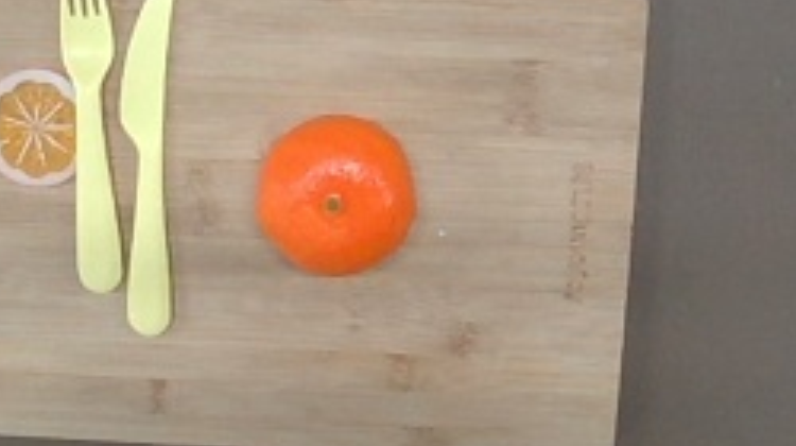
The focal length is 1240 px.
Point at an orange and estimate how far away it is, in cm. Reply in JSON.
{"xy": [339, 199], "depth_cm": 55.0}
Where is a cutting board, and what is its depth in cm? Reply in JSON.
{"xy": [479, 342], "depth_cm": 61.7}
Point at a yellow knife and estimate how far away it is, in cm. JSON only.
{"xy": [154, 23], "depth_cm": 59.7}
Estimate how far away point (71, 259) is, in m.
0.62
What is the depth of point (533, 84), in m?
0.60
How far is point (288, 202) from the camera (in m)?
0.55
